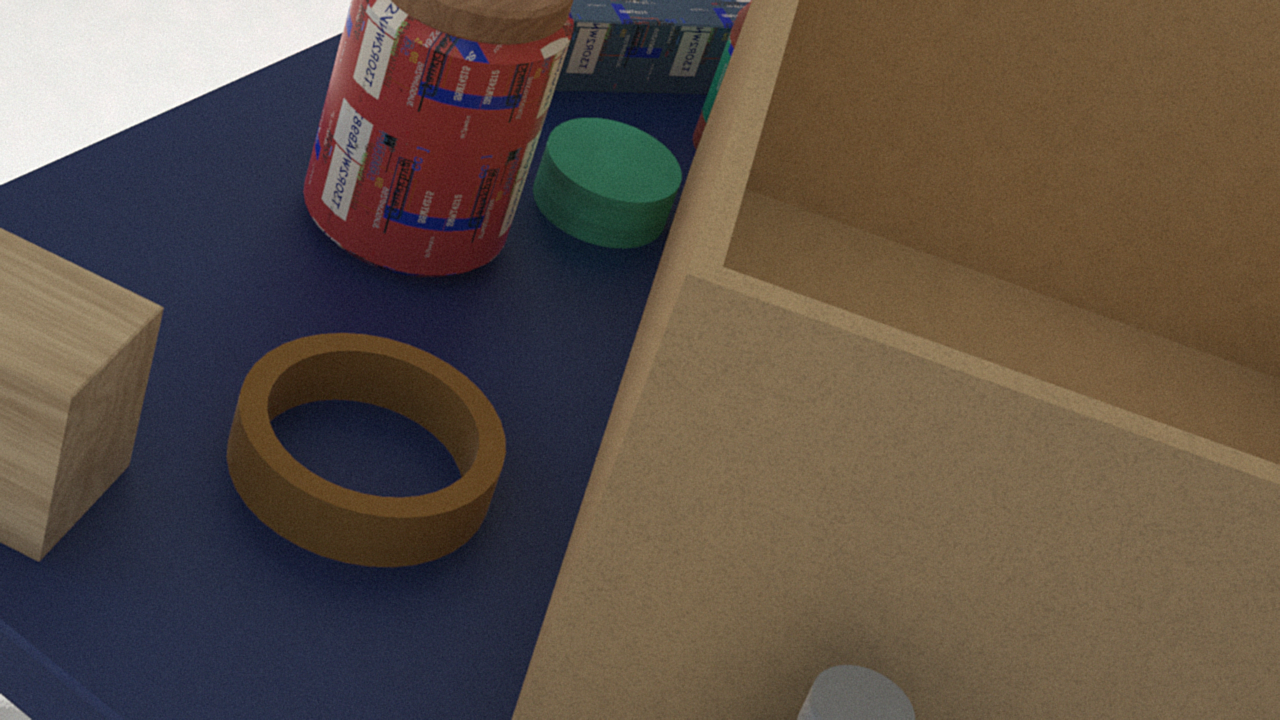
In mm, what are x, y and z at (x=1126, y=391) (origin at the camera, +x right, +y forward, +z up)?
(208, 1062, -13)

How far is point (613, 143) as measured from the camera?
105.5cm

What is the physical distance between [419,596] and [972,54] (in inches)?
13.92

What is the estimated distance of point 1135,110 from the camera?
104.0cm

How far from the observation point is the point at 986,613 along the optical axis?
0.702 metres

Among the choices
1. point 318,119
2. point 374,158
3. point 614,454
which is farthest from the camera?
point 318,119

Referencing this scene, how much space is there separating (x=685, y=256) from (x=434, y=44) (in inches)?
9.18

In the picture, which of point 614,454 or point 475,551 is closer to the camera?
point 614,454

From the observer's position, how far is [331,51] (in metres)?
1.092

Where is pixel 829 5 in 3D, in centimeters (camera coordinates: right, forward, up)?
(7.9, 103.8, 14.8)

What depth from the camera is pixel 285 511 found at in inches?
33.33

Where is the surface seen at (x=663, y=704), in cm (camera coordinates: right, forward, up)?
(0.7, 74.5, -10.3)

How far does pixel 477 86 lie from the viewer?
923 millimetres

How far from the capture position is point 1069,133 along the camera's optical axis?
105.2cm

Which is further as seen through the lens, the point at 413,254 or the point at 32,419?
the point at 413,254

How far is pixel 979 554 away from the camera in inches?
27.16

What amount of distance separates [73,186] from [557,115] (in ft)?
0.764

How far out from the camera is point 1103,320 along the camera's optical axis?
1.099m

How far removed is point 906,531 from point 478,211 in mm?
326

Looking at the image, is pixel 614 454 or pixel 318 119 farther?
pixel 318 119

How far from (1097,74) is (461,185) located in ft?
0.905

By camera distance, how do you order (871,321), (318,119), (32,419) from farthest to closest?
(318,119) → (32,419) → (871,321)

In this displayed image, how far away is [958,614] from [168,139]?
1.458ft
